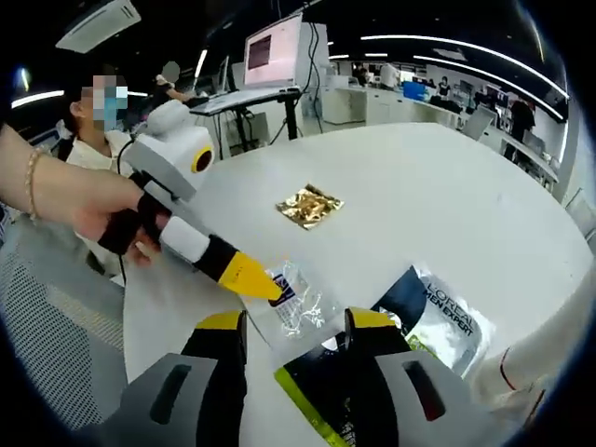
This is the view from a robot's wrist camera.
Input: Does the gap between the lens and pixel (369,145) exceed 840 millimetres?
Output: No
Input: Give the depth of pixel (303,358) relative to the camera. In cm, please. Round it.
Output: That's 12 centimetres.
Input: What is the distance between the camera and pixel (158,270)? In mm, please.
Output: Estimated at 188 millimetres.
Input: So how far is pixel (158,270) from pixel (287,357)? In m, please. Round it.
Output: About 0.17 metres.
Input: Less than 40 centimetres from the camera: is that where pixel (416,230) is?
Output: Yes
